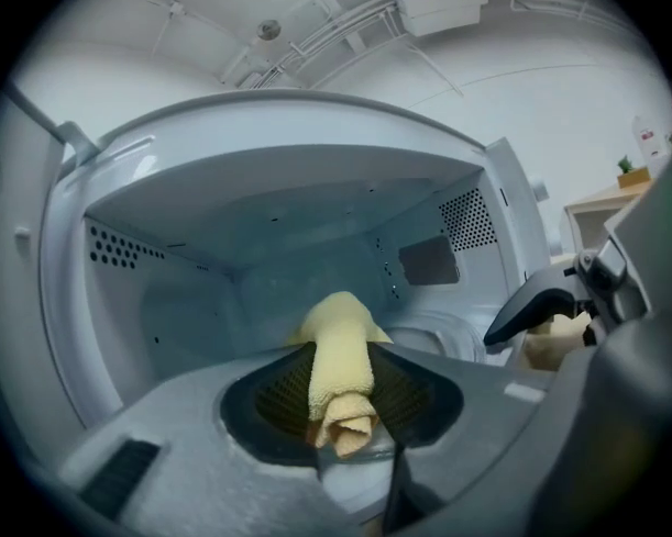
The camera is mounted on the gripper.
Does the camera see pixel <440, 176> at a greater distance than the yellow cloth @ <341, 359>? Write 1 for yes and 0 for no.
1
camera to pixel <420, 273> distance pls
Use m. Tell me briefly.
The depth of pixel <420, 273> is 0.258 m.
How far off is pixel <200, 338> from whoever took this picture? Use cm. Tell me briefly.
Pixel <200, 338> sits 13.0 cm from the camera.
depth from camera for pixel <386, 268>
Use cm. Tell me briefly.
The camera is separated from pixel <386, 268> by 33.7 cm.
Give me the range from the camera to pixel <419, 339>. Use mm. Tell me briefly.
Relative to the camera, pixel <419, 339> sits at a depth of 201 mm.
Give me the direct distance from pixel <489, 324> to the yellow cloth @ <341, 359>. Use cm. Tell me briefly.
The yellow cloth @ <341, 359> lies at a distance from pixel <489, 324> of about 19.8 cm.
